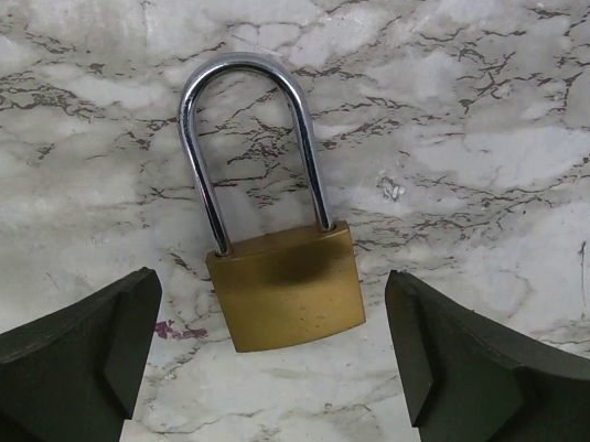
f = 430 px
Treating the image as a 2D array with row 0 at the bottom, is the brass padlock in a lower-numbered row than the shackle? Yes.
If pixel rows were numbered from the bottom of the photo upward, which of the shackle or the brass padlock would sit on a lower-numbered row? The brass padlock.
